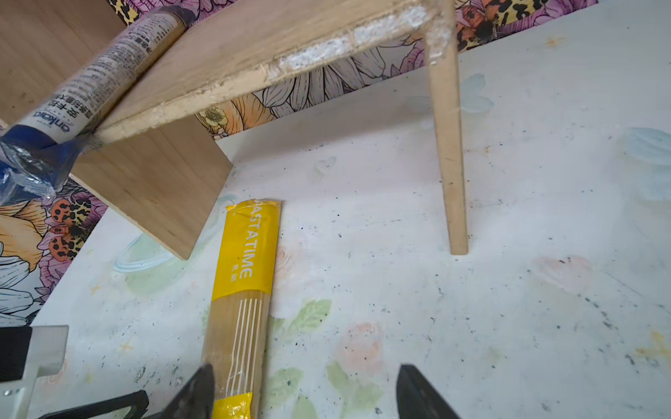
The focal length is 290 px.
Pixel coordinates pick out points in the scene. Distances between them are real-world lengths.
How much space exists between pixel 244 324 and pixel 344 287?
0.362 ft

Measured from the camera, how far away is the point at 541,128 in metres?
0.344

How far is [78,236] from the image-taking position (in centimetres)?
64.0

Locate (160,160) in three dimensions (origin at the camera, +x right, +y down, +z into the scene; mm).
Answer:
(-259, -66, 399)

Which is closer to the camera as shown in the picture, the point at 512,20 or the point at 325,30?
the point at 325,30

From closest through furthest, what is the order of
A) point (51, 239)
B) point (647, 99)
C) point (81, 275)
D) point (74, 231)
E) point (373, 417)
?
point (373, 417), point (647, 99), point (81, 275), point (51, 239), point (74, 231)

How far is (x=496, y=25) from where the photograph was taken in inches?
18.93

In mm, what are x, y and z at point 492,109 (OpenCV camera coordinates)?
(193, -116, 386)

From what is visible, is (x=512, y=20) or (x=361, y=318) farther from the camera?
(x=512, y=20)

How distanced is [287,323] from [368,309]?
90mm

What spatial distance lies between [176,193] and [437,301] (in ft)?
1.261

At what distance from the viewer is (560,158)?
31.4cm

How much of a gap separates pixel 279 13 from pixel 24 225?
0.726 meters

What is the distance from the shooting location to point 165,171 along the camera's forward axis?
1.329 feet

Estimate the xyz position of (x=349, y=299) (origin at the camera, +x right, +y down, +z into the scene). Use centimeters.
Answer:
(1.3, 8.8, 29.9)

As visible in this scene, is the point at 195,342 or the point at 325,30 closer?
the point at 325,30

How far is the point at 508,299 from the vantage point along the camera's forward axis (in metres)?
0.252

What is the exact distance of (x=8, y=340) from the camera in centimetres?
16.1

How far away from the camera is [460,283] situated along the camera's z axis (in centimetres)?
27.2

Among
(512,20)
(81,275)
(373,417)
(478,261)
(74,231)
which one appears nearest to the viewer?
(373,417)

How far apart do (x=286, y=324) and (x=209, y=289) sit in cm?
14.0

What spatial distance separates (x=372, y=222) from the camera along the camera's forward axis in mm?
347

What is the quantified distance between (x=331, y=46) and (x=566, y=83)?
0.348m
